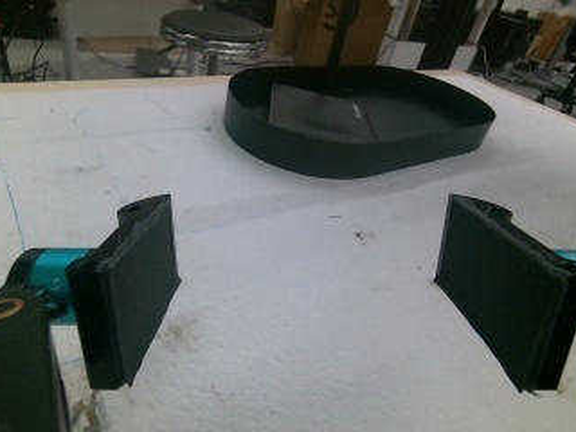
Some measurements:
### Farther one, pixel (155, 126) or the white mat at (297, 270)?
pixel (155, 126)

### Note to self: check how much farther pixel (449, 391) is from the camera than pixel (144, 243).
0.084 m

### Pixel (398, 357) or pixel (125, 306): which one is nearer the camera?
pixel (125, 306)

